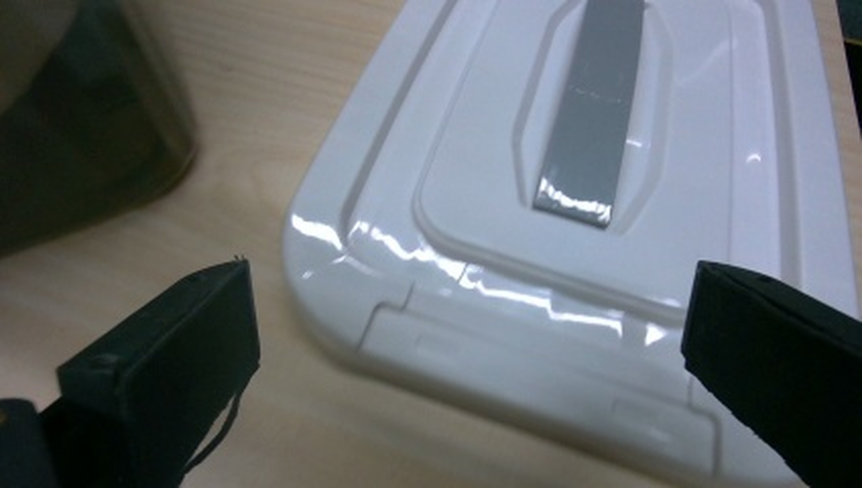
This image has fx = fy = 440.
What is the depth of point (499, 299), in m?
0.128
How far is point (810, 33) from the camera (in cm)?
19.0
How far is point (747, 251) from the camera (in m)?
0.138
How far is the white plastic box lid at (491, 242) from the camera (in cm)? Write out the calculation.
Real span ≈ 17.4 cm
Edges: (285, 242), (848, 242)
Span in the image = 848 - 285 = 563 px
Depth = focal length × real span / span in the image = 440 × 17.4 / 563 = 13.6 cm
